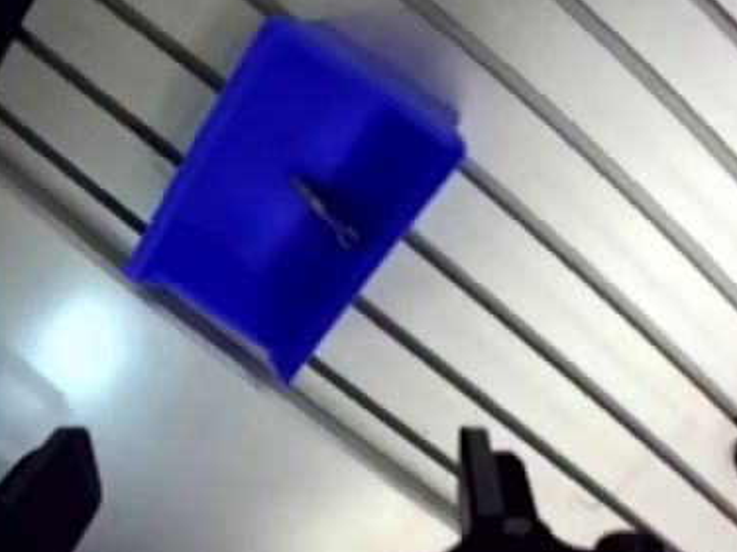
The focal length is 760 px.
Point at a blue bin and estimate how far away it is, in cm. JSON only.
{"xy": [329, 150], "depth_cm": 38.3}
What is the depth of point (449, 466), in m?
0.479
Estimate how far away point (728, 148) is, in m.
0.356
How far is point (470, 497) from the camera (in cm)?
13.9
